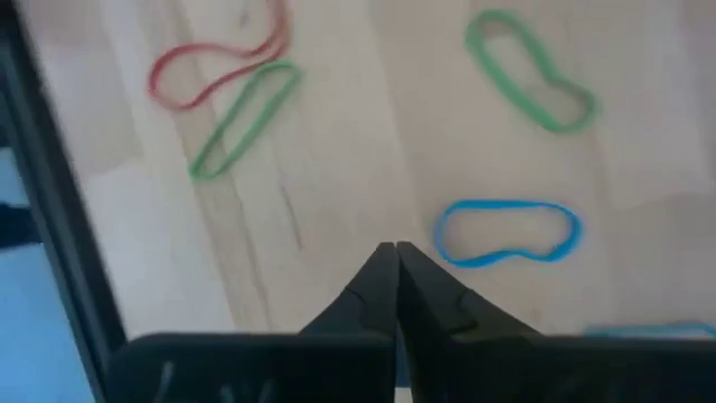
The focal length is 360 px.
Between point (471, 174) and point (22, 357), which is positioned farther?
point (22, 357)

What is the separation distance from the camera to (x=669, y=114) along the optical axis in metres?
0.179

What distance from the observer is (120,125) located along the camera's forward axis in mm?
202

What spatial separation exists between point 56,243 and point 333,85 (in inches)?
7.24

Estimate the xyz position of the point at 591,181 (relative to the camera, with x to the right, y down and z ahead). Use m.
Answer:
(0.120, -0.009, 0.185)

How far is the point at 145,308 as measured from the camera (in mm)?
213

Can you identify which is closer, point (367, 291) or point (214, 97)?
point (367, 291)

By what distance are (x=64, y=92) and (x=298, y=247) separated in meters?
0.158

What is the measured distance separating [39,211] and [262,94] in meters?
0.147

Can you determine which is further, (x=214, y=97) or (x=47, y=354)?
(x=47, y=354)

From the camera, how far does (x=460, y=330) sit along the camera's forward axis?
0.193ft

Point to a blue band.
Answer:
[506,233]

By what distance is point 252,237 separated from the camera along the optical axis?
0.665 feet

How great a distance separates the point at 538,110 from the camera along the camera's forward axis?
0.183 m

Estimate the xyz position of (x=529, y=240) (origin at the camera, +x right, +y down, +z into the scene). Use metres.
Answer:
(0.091, 0.021, 0.191)

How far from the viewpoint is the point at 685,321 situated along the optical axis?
189mm

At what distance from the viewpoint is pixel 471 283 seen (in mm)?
196

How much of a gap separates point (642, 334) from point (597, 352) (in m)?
0.211
